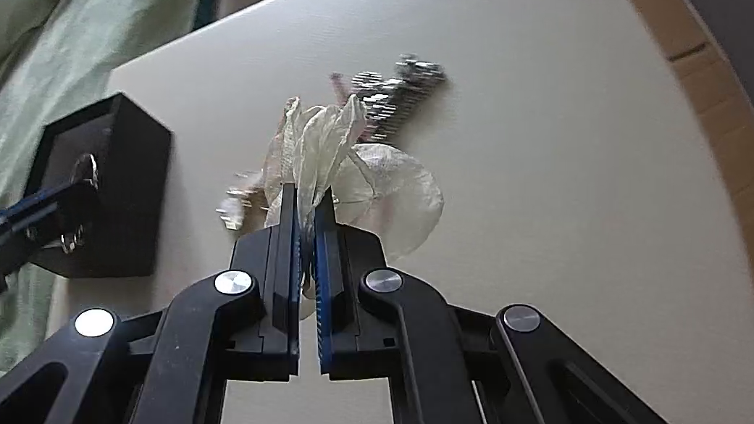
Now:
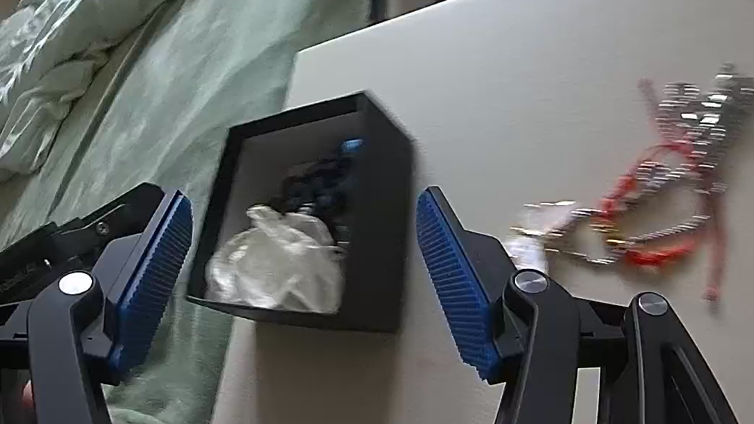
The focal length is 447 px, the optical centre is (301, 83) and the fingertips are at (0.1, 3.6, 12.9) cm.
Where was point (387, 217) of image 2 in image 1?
[136, 186]
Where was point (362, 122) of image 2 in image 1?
[115, 116]
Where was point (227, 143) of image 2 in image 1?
[42, 140]
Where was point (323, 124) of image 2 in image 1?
[100, 120]
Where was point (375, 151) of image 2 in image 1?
[124, 136]
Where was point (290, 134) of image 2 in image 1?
[82, 130]
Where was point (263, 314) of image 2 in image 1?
[69, 271]
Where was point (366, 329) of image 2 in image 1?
[130, 275]
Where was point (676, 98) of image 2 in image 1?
[360, 86]
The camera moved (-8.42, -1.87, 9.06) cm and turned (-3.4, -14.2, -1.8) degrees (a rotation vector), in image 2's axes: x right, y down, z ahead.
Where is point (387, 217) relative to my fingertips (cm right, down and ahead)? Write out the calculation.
Same point in image 1: (136, 186)
Lens distortion: too large to triangulate
Depth by eye ≈ 21.7 cm
Right of the camera ≈ 4.4 cm
Down from the camera ≈ 6.8 cm
From the fingertips = (right, down, depth) - fingertips = (4.4, 6.8, 21.7) - (0.1, 3.6, 12.9) = (4.3, 3.2, 8.8) cm
Would the fingertips close on that exact spot? no
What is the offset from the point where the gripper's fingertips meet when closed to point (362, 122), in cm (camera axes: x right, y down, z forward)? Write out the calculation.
Same point in image 1: (115, 116)
Lens distortion: too large to triangulate
Depth by eye ≈ 21.9 cm
Right of the camera = (x - centre x) * depth / focal length = (362 - 301) * 21.9 / 447 = 3.0 cm
Down from the camera = (y - centre y) * depth / focal length = (122 - 83) * 21.9 / 447 = 1.9 cm
From the fingertips = (right, down, depth) - fingertips = (3.0, 1.9, 21.9) - (0.1, 3.6, 12.9) = (2.9, -1.7, 9.0) cm
Would the fingertips close on that exact spot? no
